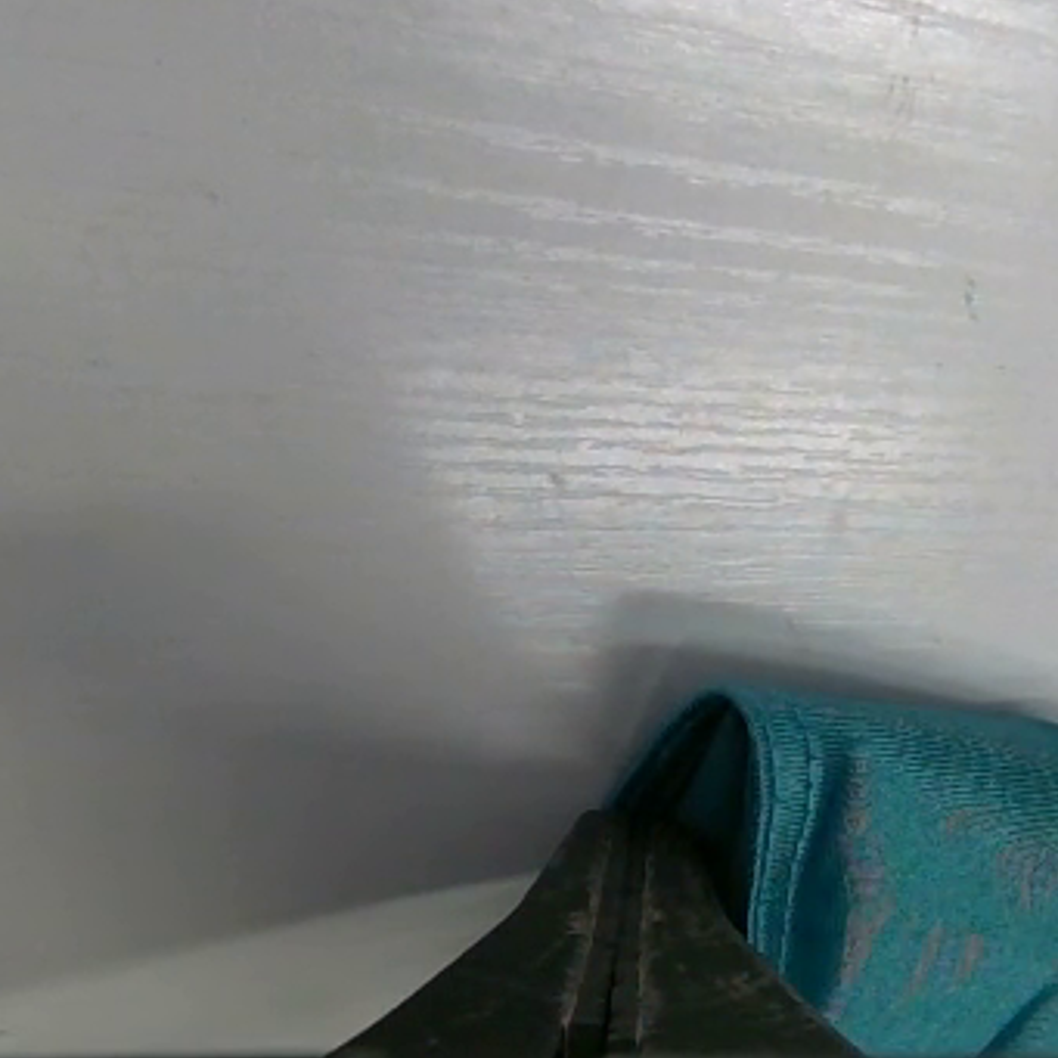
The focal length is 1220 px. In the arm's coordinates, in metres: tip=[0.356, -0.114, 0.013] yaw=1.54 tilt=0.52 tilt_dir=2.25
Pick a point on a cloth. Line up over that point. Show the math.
Cloth: at (972, 885)
Going straight down, the gripper lands at: (628, 826)
Offset right in the image ≈ 0.040 m
Offset up in the image ≈ -0.010 m
Image right, in the arm's axes = (cos(yaw), sin(yaw)) = (cos(1.54), sin(1.54)) = (0.031, 1.000)
Image up, in the arm's axes = (-sin(yaw), cos(yaw)) = (-1.000, 0.031)
Move = offset right · image right + offset up · image up = 0.040 · (0.031, 1.000) + (-0.010) · (-1.000, 0.031) = (0.011, 0.040) m
Goal = tip + move = (0.356, -0.114) + (0.011, 0.040) = (0.367, -0.074) m
Distance to move = √(0.011² + 0.040²) = 0.041 m
Lined up before moving (within 0.02 m)? 0.041 ≥ 0.02, so no
